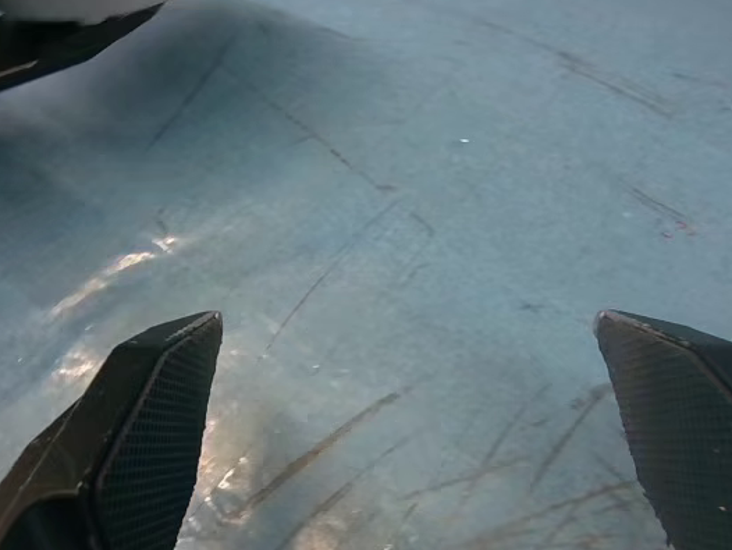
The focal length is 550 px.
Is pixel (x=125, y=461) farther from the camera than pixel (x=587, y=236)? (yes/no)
No
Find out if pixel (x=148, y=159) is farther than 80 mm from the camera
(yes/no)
Yes
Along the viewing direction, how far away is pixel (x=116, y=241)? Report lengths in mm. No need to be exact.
156 mm
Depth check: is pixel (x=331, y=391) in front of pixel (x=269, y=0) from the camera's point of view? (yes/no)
Yes
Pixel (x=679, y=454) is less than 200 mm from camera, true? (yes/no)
Yes
